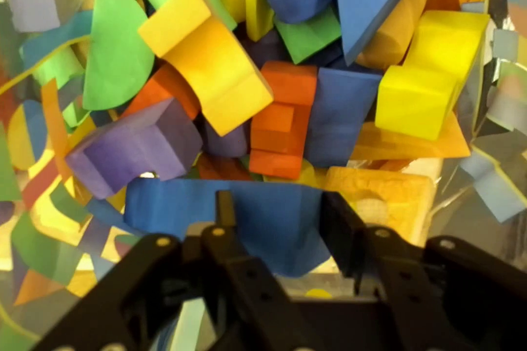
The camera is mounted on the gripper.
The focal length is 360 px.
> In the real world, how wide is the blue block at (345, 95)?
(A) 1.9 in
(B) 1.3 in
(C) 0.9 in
(B) 1.3 in
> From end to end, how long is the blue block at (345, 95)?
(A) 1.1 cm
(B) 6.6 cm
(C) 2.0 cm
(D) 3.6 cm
(B) 6.6 cm
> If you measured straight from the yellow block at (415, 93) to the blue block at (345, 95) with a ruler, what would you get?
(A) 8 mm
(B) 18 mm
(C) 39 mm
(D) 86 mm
(C) 39 mm
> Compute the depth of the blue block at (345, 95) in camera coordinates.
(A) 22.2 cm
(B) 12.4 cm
(A) 22.2 cm
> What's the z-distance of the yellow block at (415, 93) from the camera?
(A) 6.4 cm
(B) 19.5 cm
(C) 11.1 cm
(B) 19.5 cm
